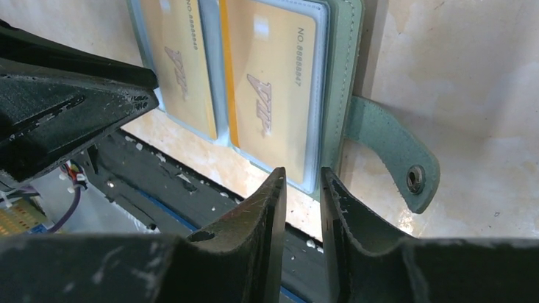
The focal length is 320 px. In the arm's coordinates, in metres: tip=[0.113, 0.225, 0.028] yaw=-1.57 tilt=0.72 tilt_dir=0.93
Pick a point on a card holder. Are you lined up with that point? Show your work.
Card holder: at (287, 112)
Going straight down, the gripper lands at: (310, 167)
Gap right in the picture ≈ -0.012 m
Gap up in the picture ≈ 0.027 m
Picture right, in the arm's axes = (cos(yaw), sin(yaw)) = (cos(-1.57), sin(-1.57)) = (0.001, -1.000)
Picture up, in the arm's axes = (-sin(yaw), cos(yaw)) = (1.000, 0.001)
Move = gap right × picture right + gap up × picture up = -0.012 × (0.001, -1.000) + 0.027 × (1.000, 0.001) = (0.027, 0.012) m
Target = tip + move = (0.113, 0.225) + (0.027, 0.012) = (0.140, 0.237) m
Distance to move = √(0.027² + 0.012²) = 0.030 m
Lined up (within 0.02 m)? 0.030 ≥ 0.02, so no
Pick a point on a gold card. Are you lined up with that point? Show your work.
Gold card: at (170, 5)
Going straight down, the gripper lands at: (310, 167)
Gap right in the picture ≈ -0.085 m
Gap up in the picture ≈ 0.069 m
Picture right, in the arm's axes = (cos(yaw), sin(yaw)) = (cos(-1.57), sin(-1.57)) = (0.001, -1.000)
Picture up, in the arm's axes = (-sin(yaw), cos(yaw)) = (1.000, 0.001)
Move = gap right × picture right + gap up × picture up = -0.085 × (0.001, -1.000) + 0.069 × (1.000, 0.001) = (0.069, 0.085) m
Target = tip + move = (0.113, 0.225) + (0.069, 0.085) = (0.182, 0.310) m
Distance to move = √(0.069² + 0.085²) = 0.109 m
Lined up (within 0.02 m)? 0.109 ≥ 0.02, so no
